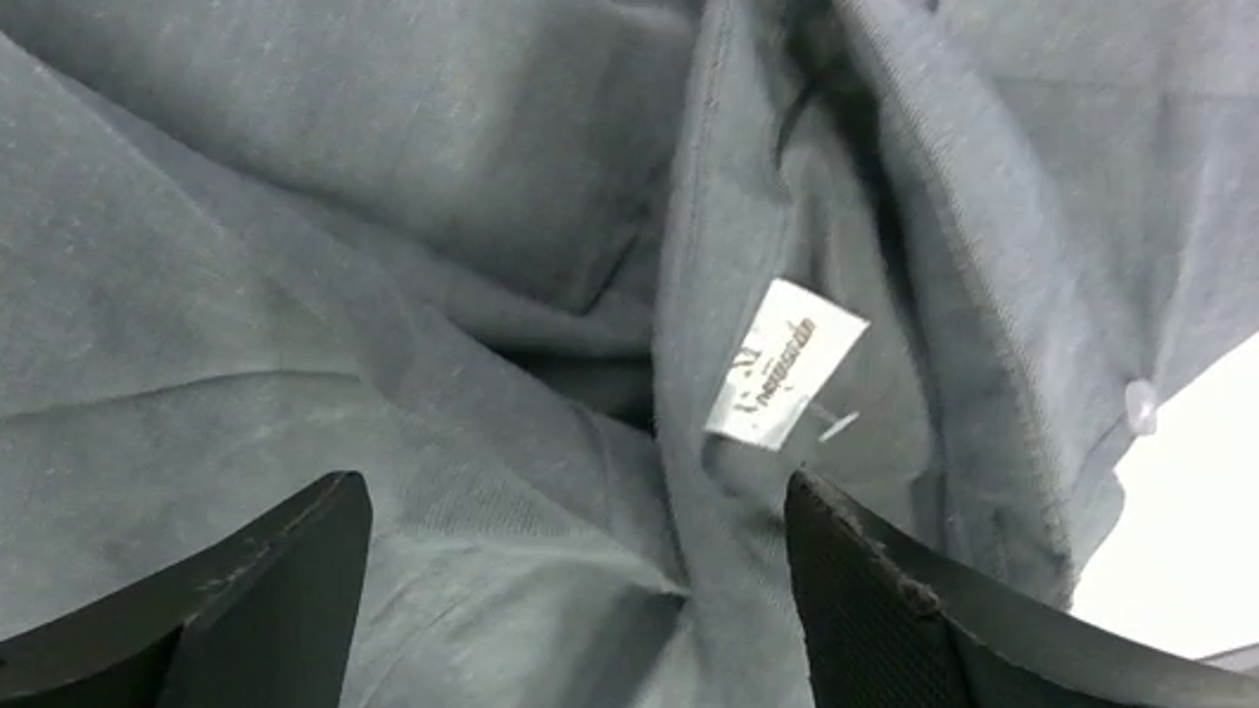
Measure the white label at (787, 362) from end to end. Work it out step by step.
True size ≈ 3.1 cm
Opposite edges: (746, 442), (821, 299)
Apparent size = sqrt((821 - 746)^2 + (442 - 299)^2) = 161 px
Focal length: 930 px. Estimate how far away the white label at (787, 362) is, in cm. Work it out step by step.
Depth = focal length * true size / apparent size = 930 * 3.1 / 161 = 17.9 cm
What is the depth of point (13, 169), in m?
0.15
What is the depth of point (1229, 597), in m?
0.43
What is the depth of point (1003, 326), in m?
0.15
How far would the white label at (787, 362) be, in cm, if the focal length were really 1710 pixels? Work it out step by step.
Depth = focal length * true size / apparent size = 1710 * 3.1 / 161 = 32.9 cm
